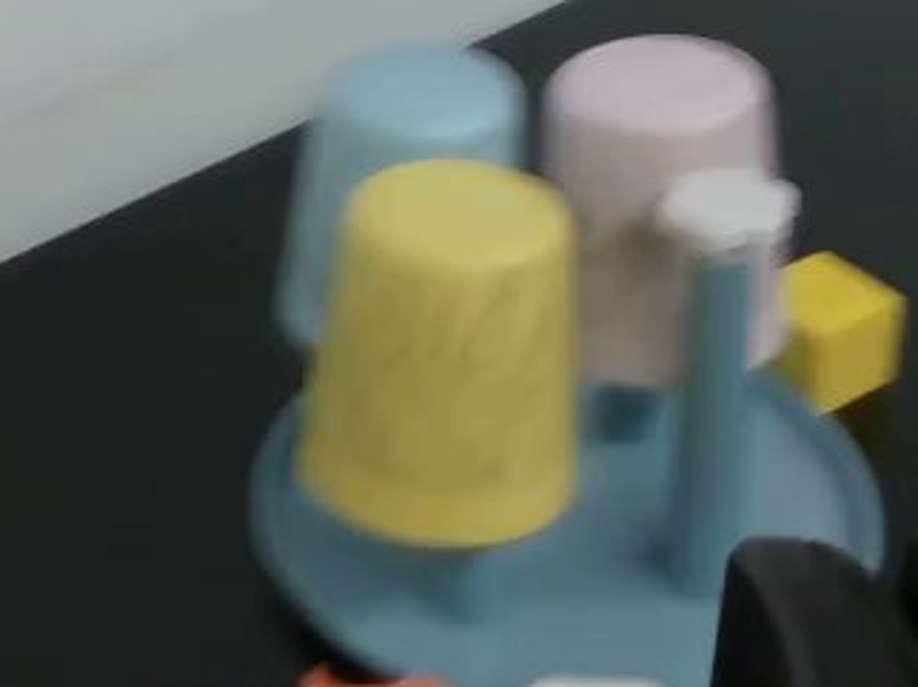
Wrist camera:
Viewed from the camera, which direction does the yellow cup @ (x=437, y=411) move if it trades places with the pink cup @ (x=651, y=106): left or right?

right

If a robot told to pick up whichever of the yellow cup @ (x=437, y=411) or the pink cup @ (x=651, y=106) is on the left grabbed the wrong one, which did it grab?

the pink cup

